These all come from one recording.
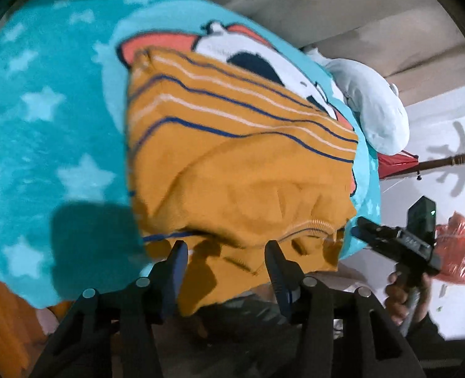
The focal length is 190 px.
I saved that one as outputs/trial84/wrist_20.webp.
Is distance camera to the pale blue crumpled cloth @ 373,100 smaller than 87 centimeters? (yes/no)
yes

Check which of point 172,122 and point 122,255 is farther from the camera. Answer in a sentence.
Point 172,122 is further.

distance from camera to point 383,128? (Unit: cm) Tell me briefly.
About 45.1 centimeters.

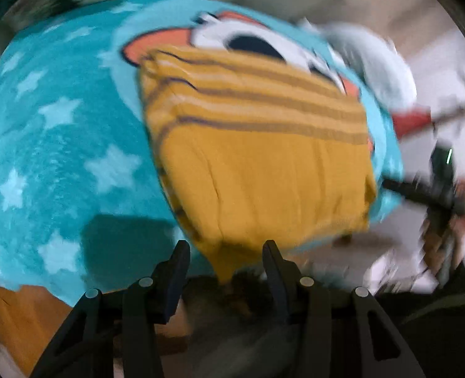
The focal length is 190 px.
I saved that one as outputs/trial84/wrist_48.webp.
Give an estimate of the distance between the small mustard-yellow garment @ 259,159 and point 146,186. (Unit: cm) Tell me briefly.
Around 13.2 centimeters.

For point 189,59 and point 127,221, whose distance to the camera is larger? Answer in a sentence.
The more distant is point 189,59.

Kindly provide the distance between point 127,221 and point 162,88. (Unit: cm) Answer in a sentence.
The distance is about 15.6 centimeters.

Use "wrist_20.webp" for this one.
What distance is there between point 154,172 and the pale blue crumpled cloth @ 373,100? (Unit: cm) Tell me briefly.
roughly 61.3 centimeters

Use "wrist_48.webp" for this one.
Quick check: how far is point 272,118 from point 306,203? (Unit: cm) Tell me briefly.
Looks like 12.5 centimeters.

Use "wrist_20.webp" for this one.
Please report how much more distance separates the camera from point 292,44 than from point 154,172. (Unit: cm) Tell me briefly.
Looks like 24.6 centimeters.

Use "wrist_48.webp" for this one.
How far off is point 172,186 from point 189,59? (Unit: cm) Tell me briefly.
Straight line: 17.1 centimeters.

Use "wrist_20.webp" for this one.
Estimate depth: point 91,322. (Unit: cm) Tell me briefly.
4.4 centimeters.

